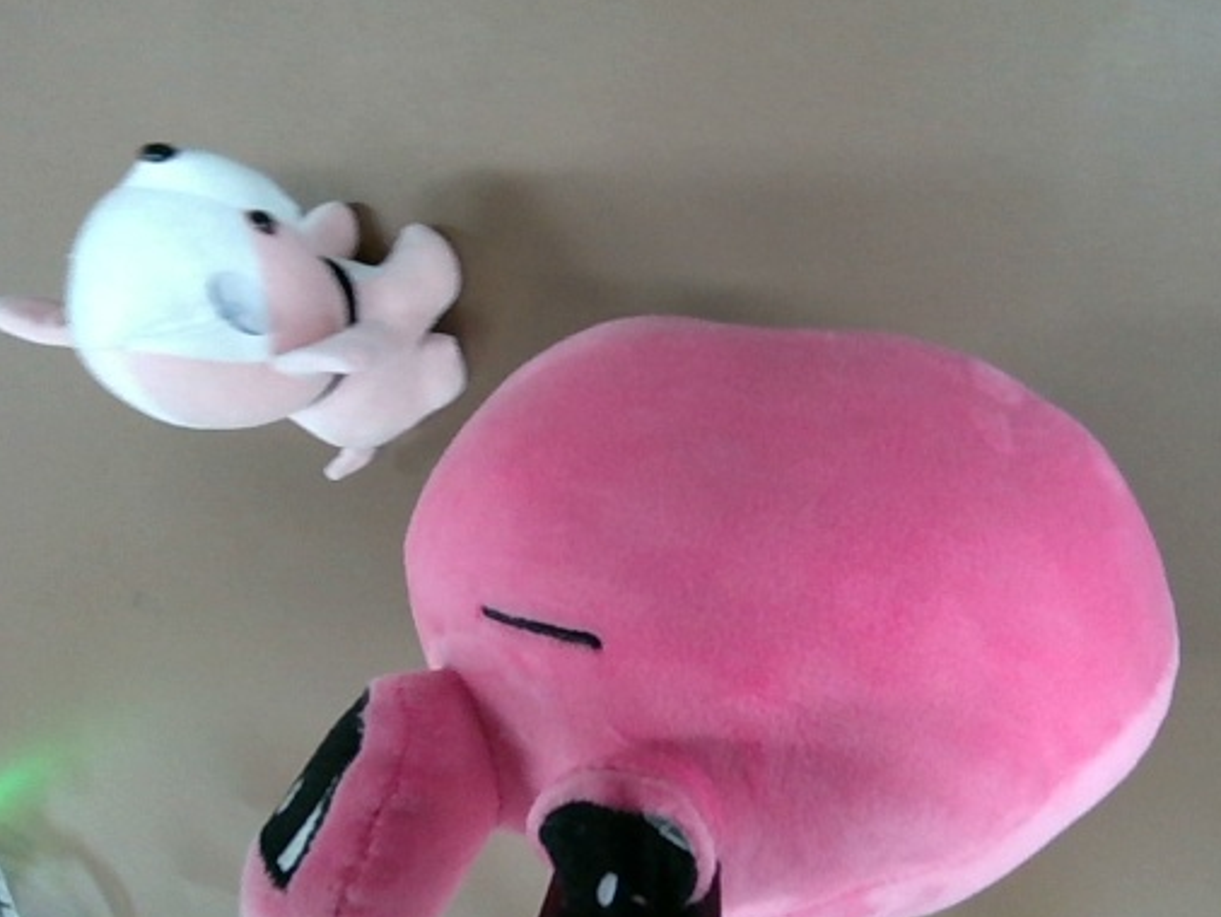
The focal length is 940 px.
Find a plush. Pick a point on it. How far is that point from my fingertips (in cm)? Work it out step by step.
Where the fingertips would meet: pixel (636, 908), depth: about 16.4 cm
Plush: pixel (218, 310), depth: about 35.2 cm
Forward = object depth - fingertip depth = 35.2 - 16.4 = 18.8 cm
Right of the fingertips: about -17.2 cm
Down from the fingertips: about -15.8 cm
Distance = sqrt(forward^2 + right^2 + down^2) = sqrt(18.8^2 + (-17.2)^2 + (-15.8)^2) = 30.0 cm
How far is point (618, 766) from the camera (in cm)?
15.2
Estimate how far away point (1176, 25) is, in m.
0.35
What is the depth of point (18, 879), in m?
0.91
